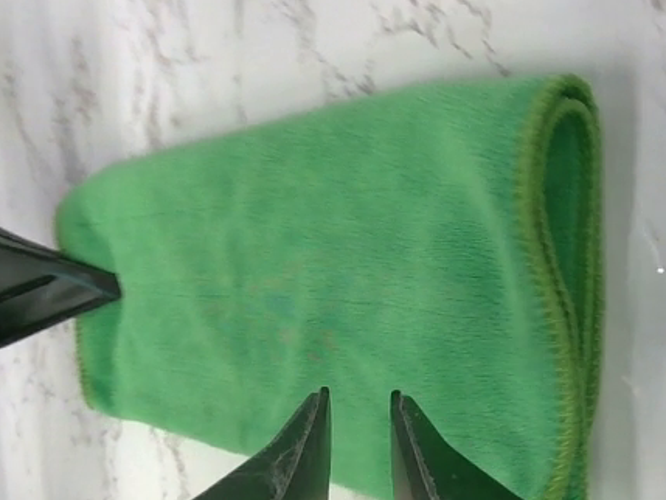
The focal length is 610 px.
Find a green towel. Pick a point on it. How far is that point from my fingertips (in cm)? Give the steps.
Where the fingertips would meet: at (358, 409), depth ~ 14.9 cm
Green towel: at (371, 246), depth ~ 20.0 cm
Ahead = object depth - fingertip depth = 20.0 - 14.9 = 5.1 cm
Right of the fingertips ~ 0.4 cm
Down from the fingertips ~ -4.7 cm
Total distance = sqrt(ahead**2 + right**2 + down**2) = sqrt(5.1**2 + 0.4**2 + (-4.7)**2) = 6.9 cm
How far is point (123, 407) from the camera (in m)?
0.346
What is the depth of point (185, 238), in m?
0.275
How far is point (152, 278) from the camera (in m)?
0.301
